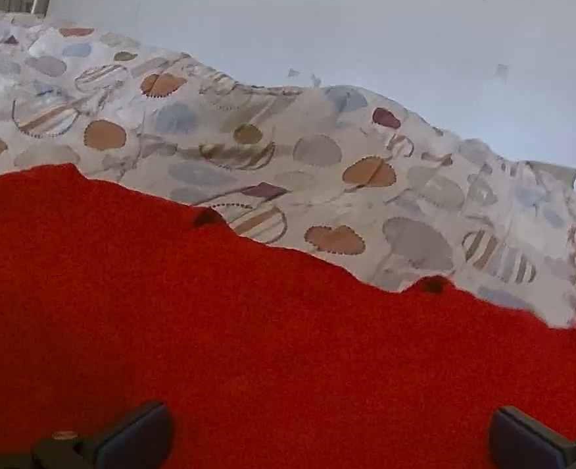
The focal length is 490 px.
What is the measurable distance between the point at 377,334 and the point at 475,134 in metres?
1.302

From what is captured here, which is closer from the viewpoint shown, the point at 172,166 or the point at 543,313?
the point at 543,313

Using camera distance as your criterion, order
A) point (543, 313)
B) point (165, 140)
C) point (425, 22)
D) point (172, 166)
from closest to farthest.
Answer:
1. point (543, 313)
2. point (172, 166)
3. point (165, 140)
4. point (425, 22)

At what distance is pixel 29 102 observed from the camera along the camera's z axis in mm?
513

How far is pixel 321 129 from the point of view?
0.607 metres

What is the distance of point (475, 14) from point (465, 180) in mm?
993

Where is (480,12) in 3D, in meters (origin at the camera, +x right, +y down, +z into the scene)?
(0.553, -0.679, 1.289)

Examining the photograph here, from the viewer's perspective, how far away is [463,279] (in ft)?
1.269

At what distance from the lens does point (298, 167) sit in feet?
1.750

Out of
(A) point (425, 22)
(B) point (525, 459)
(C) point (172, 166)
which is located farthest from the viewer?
(A) point (425, 22)

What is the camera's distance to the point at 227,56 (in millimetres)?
1541

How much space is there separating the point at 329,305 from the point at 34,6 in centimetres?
196.4

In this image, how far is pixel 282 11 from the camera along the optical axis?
1.459 metres

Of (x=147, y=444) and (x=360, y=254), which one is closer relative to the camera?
(x=147, y=444)

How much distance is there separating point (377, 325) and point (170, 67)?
56.2cm

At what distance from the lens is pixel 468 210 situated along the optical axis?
522 mm

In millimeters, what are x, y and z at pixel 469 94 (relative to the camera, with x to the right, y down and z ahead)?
(527, -428, 1357)

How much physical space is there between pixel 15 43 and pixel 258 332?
776 mm

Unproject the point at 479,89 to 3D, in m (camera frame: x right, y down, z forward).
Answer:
(0.557, -0.442, 1.343)

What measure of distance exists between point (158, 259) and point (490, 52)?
4.469 feet

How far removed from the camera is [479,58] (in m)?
1.323

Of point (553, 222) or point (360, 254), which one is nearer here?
point (360, 254)

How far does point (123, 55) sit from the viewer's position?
0.721 metres
